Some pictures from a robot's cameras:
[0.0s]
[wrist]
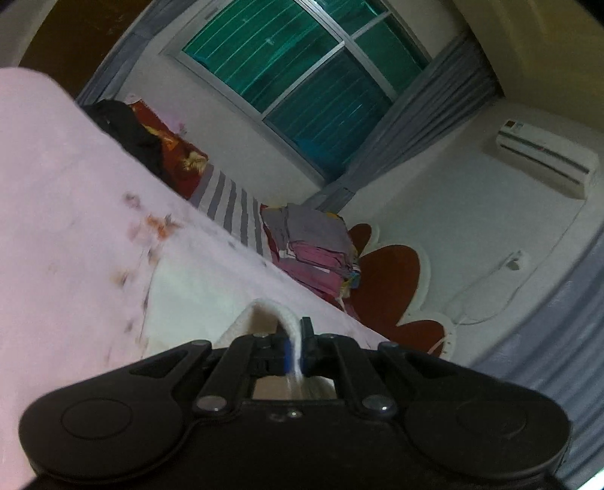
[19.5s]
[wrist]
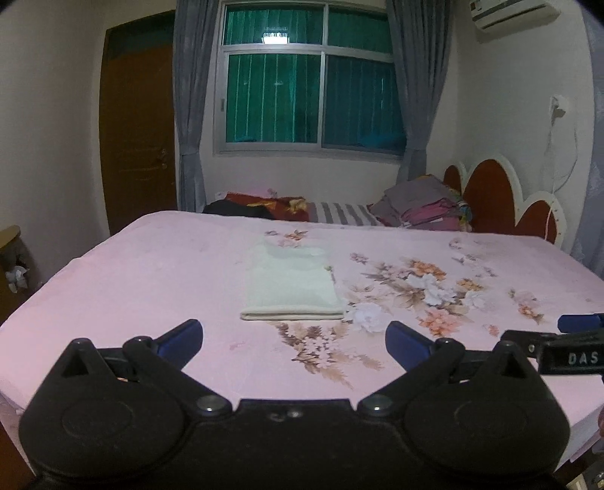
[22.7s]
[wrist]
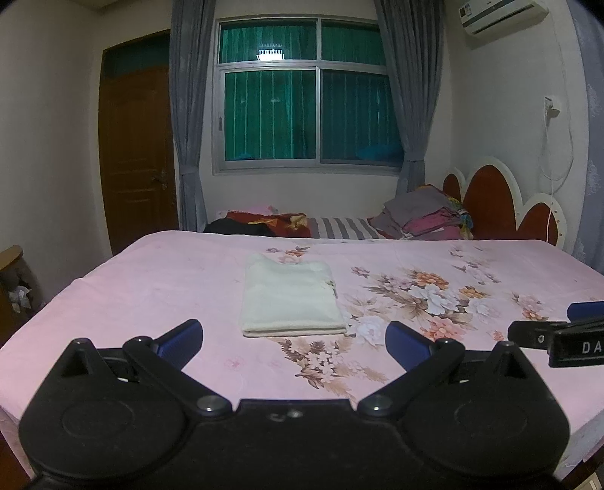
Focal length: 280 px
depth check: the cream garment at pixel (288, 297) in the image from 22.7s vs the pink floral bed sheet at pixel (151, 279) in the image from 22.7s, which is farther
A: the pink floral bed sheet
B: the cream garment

A

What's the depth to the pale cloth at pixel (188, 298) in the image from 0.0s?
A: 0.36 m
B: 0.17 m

A

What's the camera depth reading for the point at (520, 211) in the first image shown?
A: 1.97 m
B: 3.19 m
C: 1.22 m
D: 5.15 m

C

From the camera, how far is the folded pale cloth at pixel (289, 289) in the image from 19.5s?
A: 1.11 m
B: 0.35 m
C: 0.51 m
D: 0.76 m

C

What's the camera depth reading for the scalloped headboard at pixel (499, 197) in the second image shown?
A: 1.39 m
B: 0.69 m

A

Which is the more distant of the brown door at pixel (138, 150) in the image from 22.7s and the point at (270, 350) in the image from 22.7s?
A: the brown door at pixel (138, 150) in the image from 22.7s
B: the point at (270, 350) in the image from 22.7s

A

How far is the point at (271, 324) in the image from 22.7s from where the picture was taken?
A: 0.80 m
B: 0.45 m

B

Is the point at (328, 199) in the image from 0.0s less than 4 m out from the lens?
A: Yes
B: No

A

